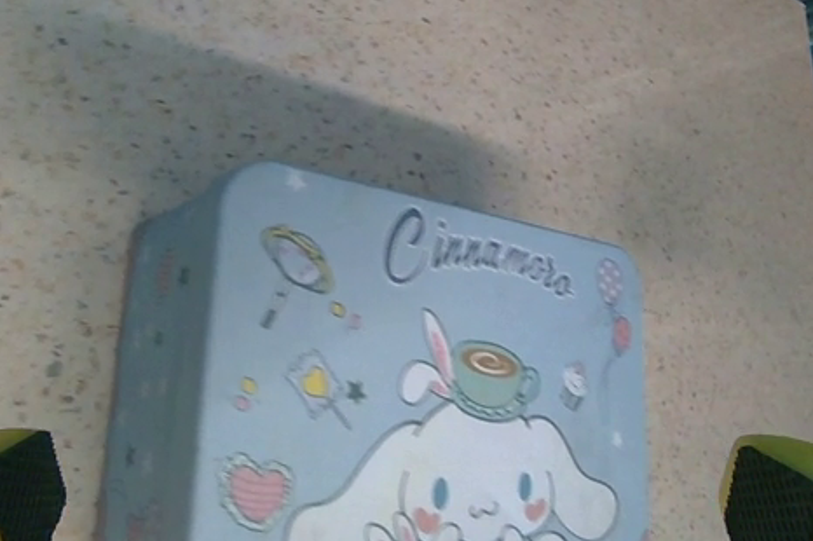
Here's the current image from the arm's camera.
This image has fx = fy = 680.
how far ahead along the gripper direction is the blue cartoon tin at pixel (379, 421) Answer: 0.067 meters
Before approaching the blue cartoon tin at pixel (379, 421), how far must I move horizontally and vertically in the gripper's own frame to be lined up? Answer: left 0.002 meters and down 0.055 meters
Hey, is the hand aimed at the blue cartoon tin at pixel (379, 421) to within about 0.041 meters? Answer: no
